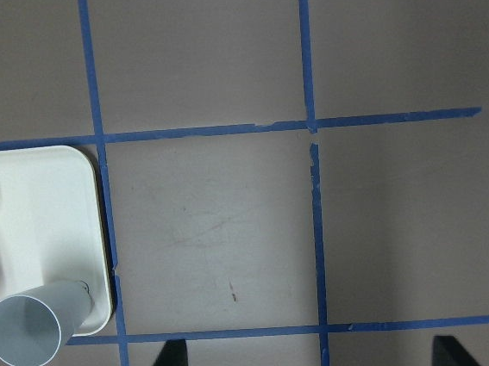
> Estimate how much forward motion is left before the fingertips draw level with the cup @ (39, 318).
0.274m
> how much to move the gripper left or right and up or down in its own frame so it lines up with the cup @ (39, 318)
left: 0.280m / down: 0.104m
